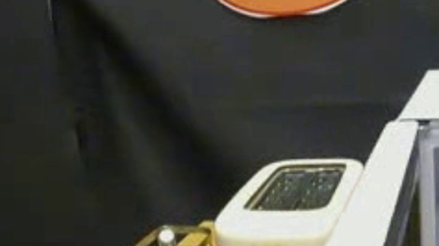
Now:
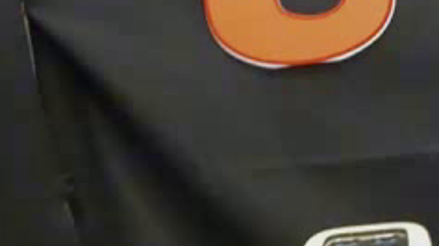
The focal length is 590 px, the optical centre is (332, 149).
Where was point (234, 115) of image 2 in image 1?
[223, 59]
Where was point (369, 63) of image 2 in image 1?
[345, 18]
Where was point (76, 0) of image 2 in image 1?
out of view
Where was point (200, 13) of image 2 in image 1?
out of view
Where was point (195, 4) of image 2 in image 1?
out of view
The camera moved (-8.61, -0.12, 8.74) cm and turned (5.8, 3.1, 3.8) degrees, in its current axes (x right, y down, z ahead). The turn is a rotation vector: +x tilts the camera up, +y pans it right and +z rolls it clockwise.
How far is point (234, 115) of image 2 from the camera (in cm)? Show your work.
In image 1: (223, 59)
Lens distortion: too large to triangulate
Depth: about 76.2 cm
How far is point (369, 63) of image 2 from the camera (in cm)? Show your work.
In image 1: (345, 18)
Lens distortion: too large to triangulate
Depth: about 75.2 cm
